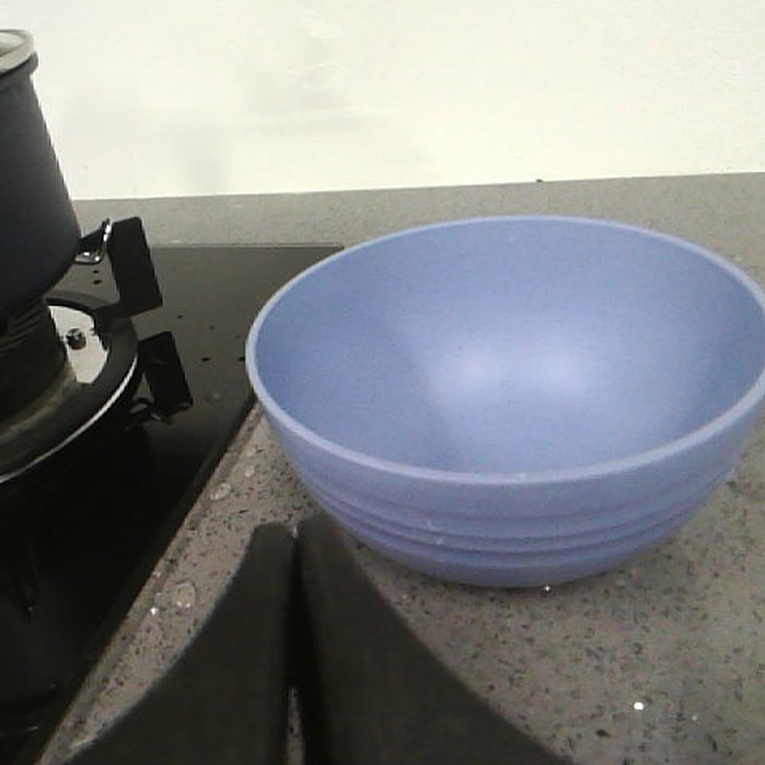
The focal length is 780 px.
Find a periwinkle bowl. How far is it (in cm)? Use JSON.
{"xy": [533, 389], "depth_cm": 29.4}
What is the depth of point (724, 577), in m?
0.229
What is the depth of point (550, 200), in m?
0.477
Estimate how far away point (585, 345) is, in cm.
28.0
